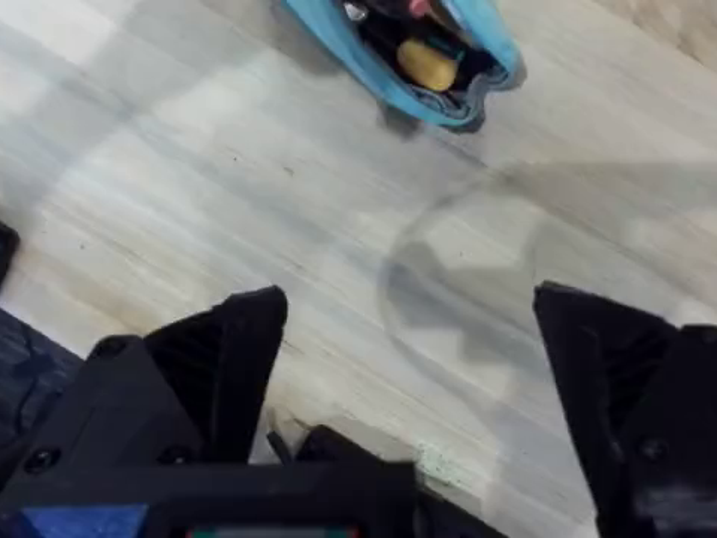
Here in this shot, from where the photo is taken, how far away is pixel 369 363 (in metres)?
0.443

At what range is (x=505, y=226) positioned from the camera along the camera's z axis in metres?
0.399

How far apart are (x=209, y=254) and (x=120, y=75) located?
0.156 m

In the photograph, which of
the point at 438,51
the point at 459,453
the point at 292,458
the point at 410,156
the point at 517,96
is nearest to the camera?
the point at 438,51

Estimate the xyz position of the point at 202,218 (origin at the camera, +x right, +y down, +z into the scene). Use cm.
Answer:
(-12.4, -4.0, 45.2)

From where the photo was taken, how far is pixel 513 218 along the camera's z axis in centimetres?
39.7

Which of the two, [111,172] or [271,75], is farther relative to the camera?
[111,172]

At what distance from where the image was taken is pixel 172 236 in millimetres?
460

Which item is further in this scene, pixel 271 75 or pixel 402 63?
pixel 271 75

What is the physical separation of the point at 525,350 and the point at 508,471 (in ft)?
0.338

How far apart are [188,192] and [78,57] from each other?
0.445ft

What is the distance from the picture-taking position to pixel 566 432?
1.370ft

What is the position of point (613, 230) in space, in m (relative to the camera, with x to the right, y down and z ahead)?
(0.185, -0.028, 0.382)

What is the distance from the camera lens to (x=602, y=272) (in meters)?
0.389

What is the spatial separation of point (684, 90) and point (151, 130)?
397 millimetres

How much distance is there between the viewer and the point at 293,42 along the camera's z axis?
0.409 m

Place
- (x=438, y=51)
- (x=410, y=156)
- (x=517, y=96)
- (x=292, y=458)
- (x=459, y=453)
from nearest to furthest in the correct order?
(x=438, y=51) → (x=517, y=96) → (x=410, y=156) → (x=459, y=453) → (x=292, y=458)

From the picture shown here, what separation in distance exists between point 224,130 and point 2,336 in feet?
4.906

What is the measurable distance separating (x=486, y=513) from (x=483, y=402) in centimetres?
9.7

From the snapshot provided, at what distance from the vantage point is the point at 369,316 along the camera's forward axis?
0.436 m

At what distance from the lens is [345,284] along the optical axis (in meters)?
0.435

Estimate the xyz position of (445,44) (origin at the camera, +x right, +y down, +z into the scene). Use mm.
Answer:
(58, -149, 355)

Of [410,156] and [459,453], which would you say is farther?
[459,453]
